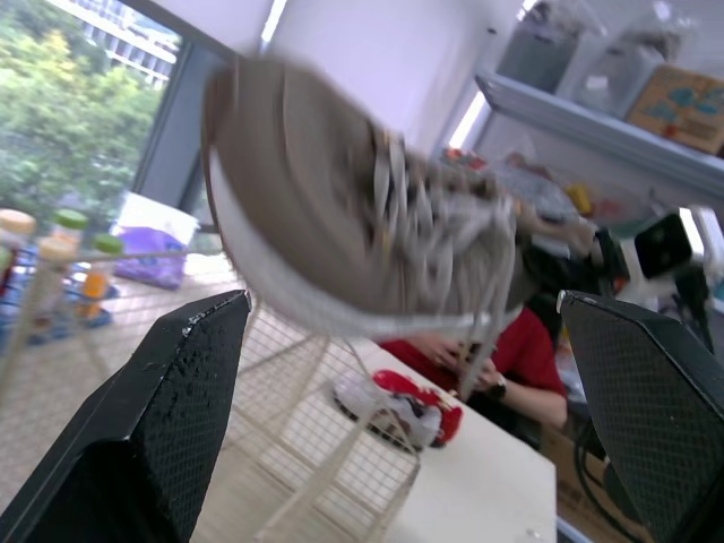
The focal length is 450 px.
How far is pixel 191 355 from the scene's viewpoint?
0.072 metres

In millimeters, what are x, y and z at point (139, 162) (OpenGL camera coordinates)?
(-566, 271, -1105)

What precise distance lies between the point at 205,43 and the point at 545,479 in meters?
1.137

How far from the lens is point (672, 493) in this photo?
0.066 meters

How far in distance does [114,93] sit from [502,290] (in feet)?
3.514

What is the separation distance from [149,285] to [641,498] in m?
0.663

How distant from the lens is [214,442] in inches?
3.11

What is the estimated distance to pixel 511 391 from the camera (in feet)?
3.731

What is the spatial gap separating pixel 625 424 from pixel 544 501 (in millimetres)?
722

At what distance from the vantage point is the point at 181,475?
0.067m

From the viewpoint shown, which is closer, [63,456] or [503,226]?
[63,456]

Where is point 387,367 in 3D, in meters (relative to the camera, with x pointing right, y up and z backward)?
(0.038, -0.174, -0.813)

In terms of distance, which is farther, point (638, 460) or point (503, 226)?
point (503, 226)

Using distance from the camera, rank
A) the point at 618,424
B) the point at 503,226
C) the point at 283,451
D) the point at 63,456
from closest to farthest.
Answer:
1. the point at 63,456
2. the point at 618,424
3. the point at 503,226
4. the point at 283,451

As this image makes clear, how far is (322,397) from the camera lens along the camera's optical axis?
2.071ft

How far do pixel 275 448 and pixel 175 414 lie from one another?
458mm

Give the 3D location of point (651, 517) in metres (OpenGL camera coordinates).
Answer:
(0.045, -0.039, -0.070)

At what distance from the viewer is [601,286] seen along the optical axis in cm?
30.6

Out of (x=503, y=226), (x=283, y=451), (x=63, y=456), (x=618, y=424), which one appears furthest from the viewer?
(x=283, y=451)

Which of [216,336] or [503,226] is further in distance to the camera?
[503,226]

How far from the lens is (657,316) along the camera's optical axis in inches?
3.05

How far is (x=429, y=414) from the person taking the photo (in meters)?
0.621

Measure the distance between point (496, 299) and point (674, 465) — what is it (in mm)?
172
